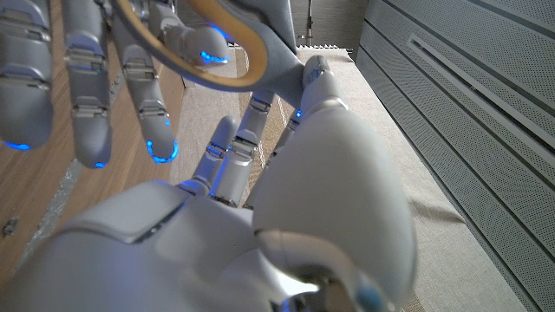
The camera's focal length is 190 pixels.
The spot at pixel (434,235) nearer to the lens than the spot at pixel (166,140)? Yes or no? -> No.
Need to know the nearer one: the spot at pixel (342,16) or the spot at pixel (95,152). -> the spot at pixel (95,152)
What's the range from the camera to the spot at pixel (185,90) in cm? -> Close to 77.5cm.
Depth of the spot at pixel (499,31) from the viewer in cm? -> Maybe 96.0cm.
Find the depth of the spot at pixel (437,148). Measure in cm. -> Around 127.1cm.
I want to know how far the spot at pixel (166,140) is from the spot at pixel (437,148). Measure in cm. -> It's about 159.8cm.
